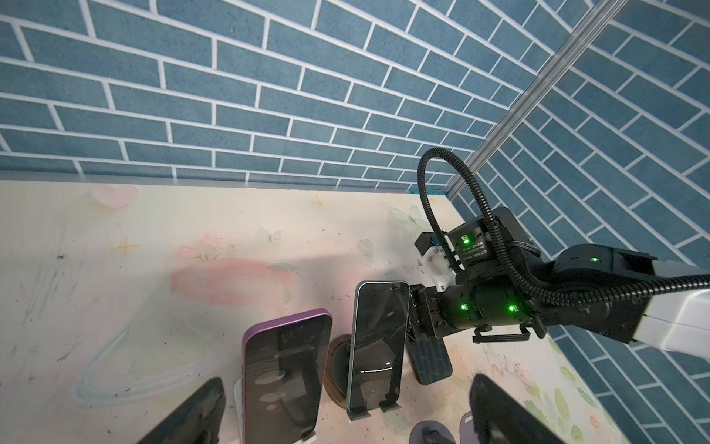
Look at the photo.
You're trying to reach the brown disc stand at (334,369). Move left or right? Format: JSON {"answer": "left"}
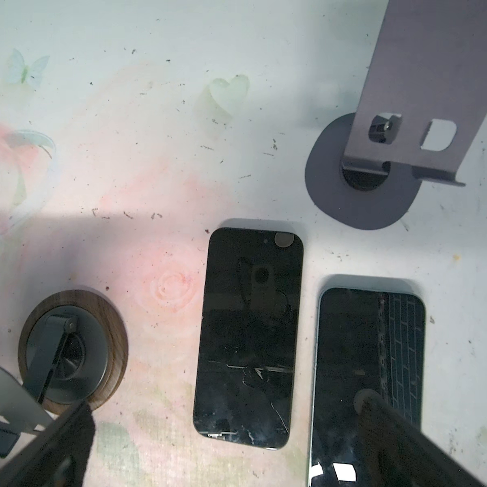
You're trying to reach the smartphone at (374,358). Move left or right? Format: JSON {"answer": "right"}
